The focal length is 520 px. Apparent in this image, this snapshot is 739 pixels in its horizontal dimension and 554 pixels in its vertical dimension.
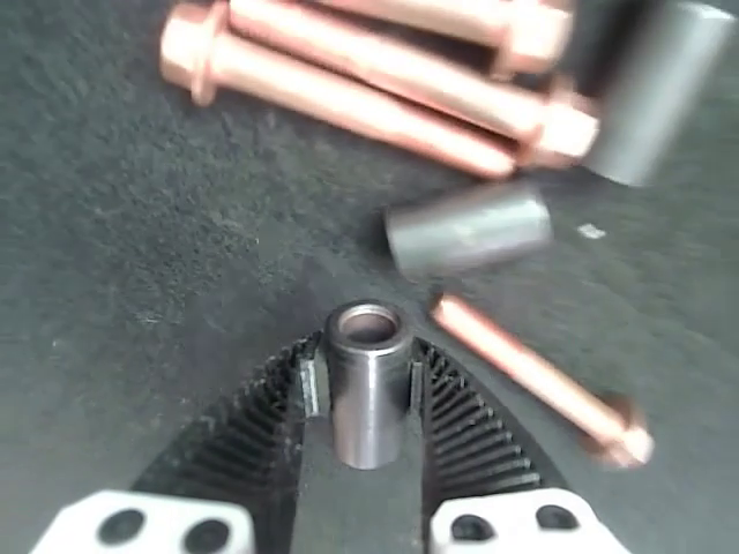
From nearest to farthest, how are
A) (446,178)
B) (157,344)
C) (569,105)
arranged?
1. (569,105)
2. (446,178)
3. (157,344)

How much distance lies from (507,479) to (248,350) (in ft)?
0.33

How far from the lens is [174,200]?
0.459ft

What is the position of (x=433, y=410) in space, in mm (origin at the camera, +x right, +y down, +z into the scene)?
(13, 28, 104)

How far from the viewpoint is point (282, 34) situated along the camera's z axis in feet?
0.36

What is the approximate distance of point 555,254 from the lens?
14.4cm

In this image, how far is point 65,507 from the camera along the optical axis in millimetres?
212

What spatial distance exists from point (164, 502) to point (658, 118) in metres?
0.11

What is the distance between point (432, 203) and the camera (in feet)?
0.42

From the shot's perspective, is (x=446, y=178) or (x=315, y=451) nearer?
(x=446, y=178)

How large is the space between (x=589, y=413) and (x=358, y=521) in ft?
0.34

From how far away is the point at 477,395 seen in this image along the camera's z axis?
10.4cm

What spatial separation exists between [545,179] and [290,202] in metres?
0.07

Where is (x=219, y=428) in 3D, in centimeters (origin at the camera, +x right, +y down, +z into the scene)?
(-2.6, 2.9, 9.4)

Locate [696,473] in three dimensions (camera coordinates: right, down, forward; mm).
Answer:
(119, 73, 187)

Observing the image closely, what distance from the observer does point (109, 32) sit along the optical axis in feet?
0.39

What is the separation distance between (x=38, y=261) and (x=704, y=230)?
0.18 m

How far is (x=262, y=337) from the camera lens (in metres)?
0.16

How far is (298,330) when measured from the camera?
161 mm

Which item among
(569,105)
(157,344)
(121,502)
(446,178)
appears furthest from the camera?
(157,344)

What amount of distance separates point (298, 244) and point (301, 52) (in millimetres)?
52

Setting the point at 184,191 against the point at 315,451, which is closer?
the point at 184,191

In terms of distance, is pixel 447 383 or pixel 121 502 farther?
pixel 447 383
